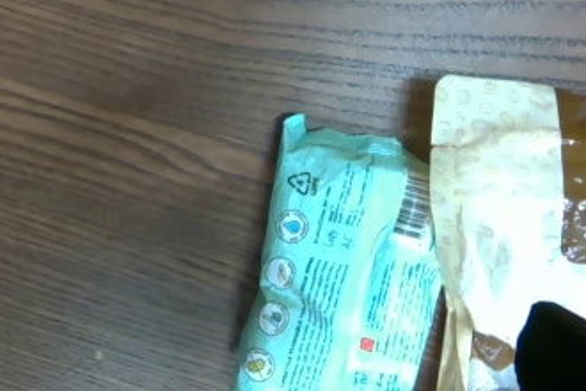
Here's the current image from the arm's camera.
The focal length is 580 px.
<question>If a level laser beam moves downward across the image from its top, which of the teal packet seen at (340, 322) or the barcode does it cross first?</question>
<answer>the barcode</answer>
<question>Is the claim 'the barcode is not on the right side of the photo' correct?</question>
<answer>no</answer>
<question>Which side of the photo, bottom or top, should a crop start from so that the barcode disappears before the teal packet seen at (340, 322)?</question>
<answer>top</answer>
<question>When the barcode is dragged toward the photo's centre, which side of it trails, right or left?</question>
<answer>right</answer>
